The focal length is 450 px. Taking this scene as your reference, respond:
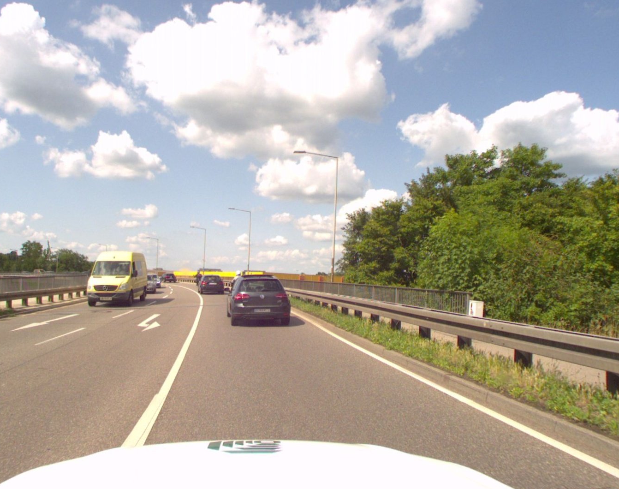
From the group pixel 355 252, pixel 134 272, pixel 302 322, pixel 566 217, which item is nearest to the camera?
pixel 302 322

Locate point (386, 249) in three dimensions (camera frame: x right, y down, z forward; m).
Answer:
(3.75, 0.29, 24.15)

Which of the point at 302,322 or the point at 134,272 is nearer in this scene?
the point at 302,322

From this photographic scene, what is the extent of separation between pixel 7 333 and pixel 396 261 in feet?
64.3

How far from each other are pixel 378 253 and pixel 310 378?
19.2 metres

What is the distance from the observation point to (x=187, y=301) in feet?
75.3

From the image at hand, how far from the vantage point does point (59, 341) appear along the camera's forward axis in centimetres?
911

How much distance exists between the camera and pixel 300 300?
2023cm

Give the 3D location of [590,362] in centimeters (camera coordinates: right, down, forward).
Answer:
(272, 118, 491)

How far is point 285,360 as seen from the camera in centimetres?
757

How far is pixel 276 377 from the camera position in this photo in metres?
6.41

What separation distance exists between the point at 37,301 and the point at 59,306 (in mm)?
1519

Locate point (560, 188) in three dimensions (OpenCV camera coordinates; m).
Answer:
(12.61, -2.76, 25.87)

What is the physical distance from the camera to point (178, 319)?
14.3m

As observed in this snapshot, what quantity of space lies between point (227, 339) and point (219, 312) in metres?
7.15

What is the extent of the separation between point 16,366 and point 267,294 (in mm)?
6563

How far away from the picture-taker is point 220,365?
23.4 ft

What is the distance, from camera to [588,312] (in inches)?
470

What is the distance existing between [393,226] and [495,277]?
1394 cm

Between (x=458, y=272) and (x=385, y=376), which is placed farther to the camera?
(x=458, y=272)

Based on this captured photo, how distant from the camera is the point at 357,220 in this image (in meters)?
28.2

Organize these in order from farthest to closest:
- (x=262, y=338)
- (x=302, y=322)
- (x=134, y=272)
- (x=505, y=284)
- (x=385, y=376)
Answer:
1. (x=134, y=272)
2. (x=302, y=322)
3. (x=505, y=284)
4. (x=262, y=338)
5. (x=385, y=376)

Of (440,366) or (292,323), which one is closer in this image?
(440,366)
